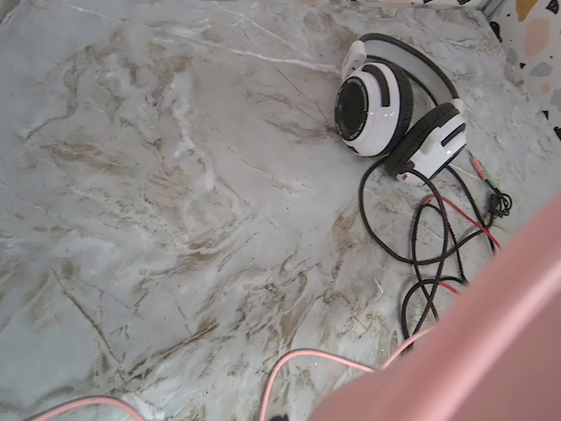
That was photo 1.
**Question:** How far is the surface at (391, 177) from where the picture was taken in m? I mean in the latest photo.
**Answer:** Approx. 0.473 m.

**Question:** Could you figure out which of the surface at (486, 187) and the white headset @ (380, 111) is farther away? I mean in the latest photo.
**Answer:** The surface at (486, 187).

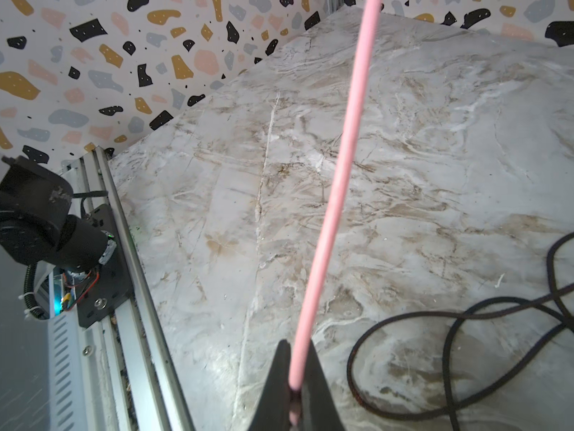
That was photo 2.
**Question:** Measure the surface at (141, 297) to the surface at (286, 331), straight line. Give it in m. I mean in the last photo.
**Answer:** Approx. 0.204 m.

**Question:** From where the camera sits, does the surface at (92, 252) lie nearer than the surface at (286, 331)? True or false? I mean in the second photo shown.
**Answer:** False.

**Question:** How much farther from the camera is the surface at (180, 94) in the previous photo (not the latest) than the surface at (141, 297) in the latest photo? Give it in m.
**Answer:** 0.100 m.

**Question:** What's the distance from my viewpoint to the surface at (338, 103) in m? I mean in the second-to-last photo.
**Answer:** Approx. 0.446 m.

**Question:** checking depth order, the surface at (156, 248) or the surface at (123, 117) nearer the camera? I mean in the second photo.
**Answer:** The surface at (156, 248).

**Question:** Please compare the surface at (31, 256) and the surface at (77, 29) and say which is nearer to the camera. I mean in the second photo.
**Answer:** The surface at (31, 256).

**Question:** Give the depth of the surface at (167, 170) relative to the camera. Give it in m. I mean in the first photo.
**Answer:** Approx. 0.384 m.

